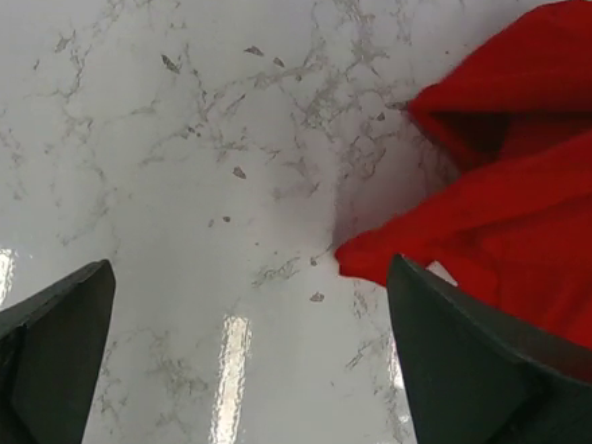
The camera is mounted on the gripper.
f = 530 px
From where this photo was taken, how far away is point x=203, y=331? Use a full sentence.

Point x=203, y=331 has a depth from the camera of 0.345 m.

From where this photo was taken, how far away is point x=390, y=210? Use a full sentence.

Point x=390, y=210 has a depth from the camera of 0.412 m.

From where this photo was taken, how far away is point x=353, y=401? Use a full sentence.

Point x=353, y=401 has a depth from the camera of 0.384 m.

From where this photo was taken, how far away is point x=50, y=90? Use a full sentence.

Point x=50, y=90 has a depth from the camera of 0.319 m.

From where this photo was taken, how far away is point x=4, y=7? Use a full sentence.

Point x=4, y=7 has a depth from the camera of 0.312 m.

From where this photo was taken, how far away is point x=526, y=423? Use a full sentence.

Point x=526, y=423 has a depth from the camera of 0.077 m.

